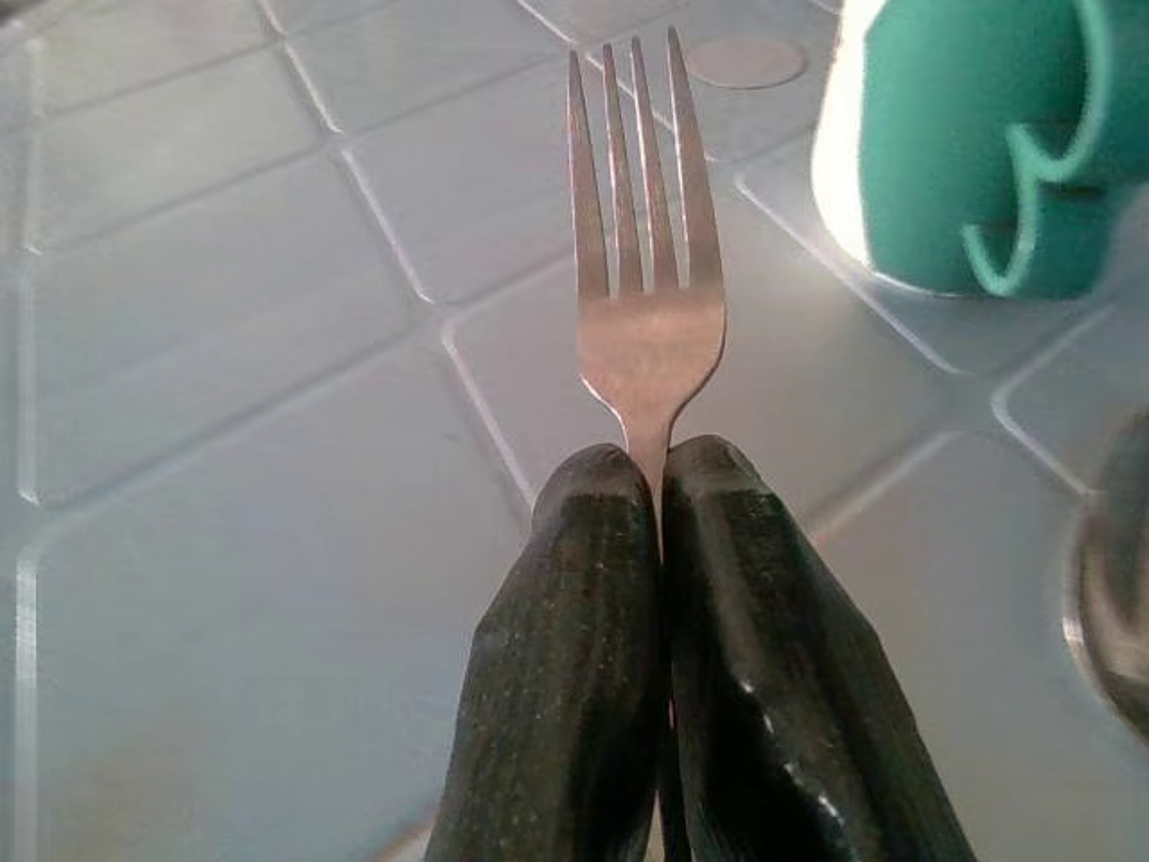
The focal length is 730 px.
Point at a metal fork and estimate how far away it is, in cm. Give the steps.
Position in the image: (652, 342)
Opposite edges: (576, 276), (720, 269)
Size in the image = sqrt((720 - 576)**2 + (276 - 269)**2) = 144 px
Real size ~ 2.3 cm
Depth = focal length * real size / size in the image = 730 * 2.3 / 144 = 11.7 cm
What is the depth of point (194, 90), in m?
0.291
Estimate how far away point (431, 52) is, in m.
0.295
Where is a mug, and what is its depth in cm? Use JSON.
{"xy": [979, 162], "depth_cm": 14.5}
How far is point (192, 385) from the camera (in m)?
0.186
